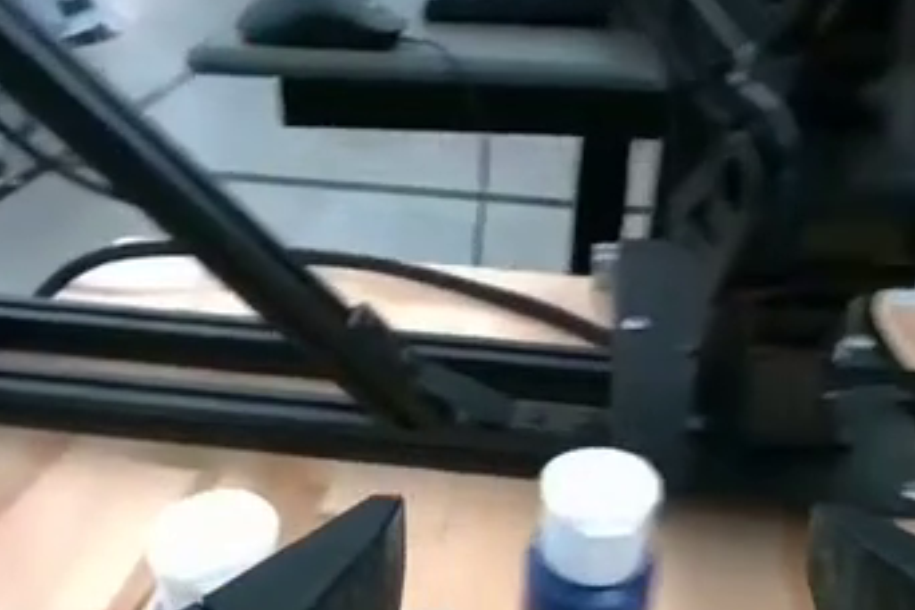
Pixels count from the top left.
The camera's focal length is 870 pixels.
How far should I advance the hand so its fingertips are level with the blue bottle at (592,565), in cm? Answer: 8.1cm.
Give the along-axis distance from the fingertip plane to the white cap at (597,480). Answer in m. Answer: 0.092m.
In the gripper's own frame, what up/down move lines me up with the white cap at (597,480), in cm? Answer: Down: 3.8cm.
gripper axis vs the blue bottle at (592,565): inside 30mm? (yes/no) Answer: No.
